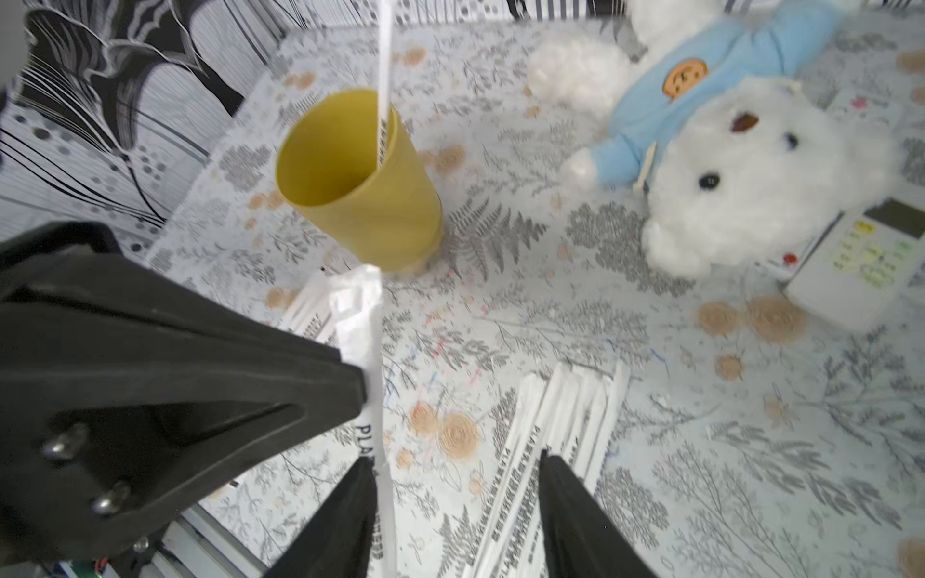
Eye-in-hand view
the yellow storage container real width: 10.0cm.
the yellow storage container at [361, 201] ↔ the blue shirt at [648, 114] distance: 25.7cm.
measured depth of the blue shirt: 28.4cm.
